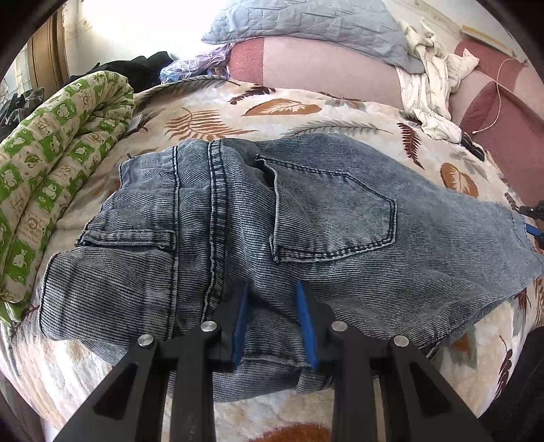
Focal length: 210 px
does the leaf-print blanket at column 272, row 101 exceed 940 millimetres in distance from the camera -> No.
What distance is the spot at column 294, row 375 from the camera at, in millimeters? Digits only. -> 89
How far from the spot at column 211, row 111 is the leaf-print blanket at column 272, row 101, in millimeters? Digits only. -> 138
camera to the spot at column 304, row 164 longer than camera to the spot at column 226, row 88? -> No.
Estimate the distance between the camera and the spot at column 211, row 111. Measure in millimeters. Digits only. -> 355
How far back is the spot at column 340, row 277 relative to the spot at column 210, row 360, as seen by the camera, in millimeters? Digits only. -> 61
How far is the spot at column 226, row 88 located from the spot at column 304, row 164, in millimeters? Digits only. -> 399
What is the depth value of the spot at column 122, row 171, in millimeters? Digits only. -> 163
